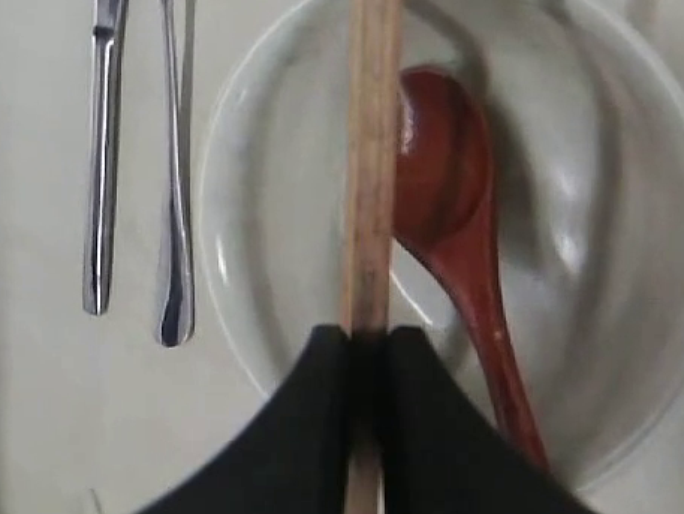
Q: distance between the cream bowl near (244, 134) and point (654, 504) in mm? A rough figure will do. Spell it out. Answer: one hundred fifty millimetres
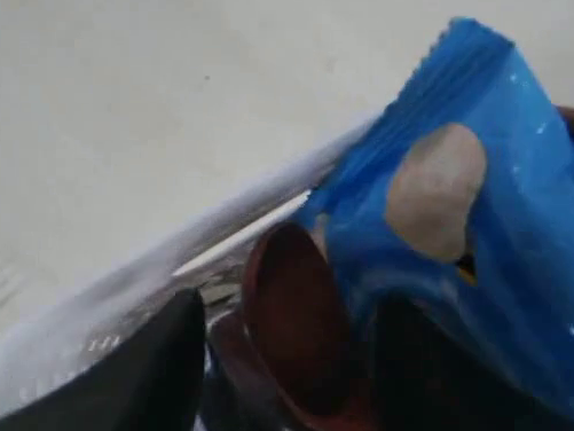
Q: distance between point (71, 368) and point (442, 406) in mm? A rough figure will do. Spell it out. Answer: one hundred seventy-six millimetres
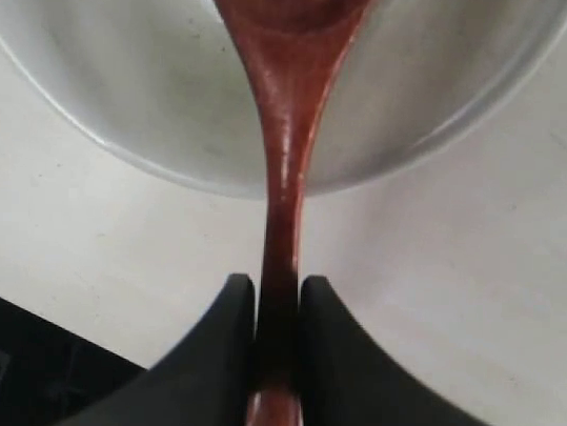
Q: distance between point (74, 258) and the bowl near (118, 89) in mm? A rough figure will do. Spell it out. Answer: one hundred fourteen millimetres
